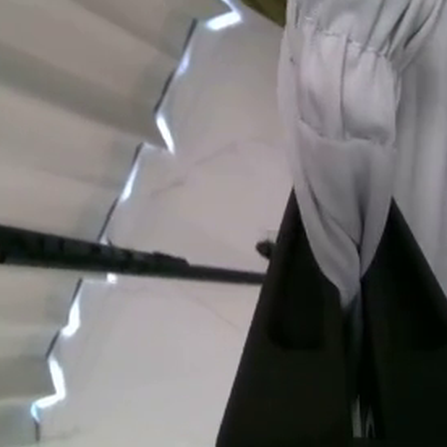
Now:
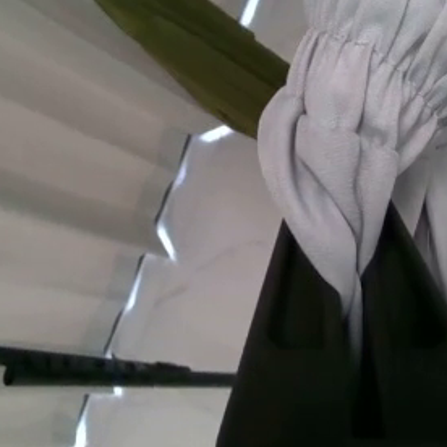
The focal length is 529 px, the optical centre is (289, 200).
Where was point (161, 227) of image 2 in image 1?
[160, 117]
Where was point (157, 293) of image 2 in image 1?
[155, 184]
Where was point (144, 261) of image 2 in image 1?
[142, 151]
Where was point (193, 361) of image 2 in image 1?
[191, 254]
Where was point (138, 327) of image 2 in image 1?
[134, 216]
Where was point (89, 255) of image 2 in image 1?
[85, 140]
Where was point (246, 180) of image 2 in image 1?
[253, 74]
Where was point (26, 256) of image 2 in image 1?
[20, 136]
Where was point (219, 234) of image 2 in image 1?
[221, 128]
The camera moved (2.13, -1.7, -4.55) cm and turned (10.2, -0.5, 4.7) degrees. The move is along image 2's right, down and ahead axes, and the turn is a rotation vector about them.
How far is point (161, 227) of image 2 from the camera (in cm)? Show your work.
Match in image 1: (160, 117)
Lens distortion: small
With the camera's turn undone = (160, 117) rotated by (-10.2, 0.5, -4.7) degrees = (164, 222)
Parallax in y = 222 - 227 = -5 px, too small to triangulate
Depth ~ 162.1 cm
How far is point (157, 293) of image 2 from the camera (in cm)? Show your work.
Match in image 1: (155, 184)
Lens distortion: small
With the camera's turn undone = (155, 184) rotated by (-10.2, 0.5, -4.7) degrees = (161, 290)
Parallax in x = 161 - 157 = 4 px, too small to triangulate
Depth ~ 156.0 cm
